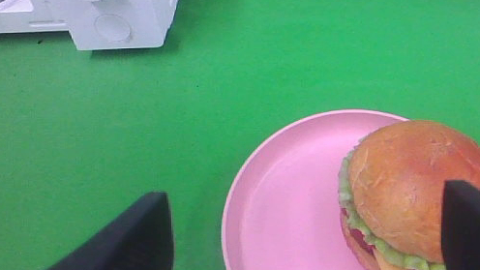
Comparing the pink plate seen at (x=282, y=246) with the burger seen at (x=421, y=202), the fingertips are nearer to the burger.
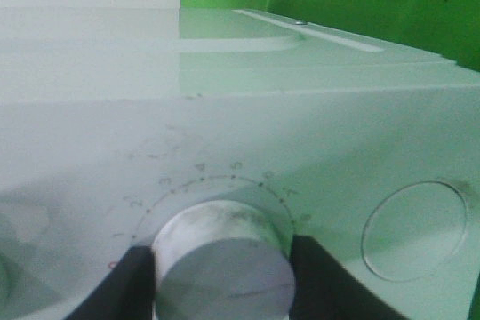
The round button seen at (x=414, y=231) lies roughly 6.2 cm from the fingertips.
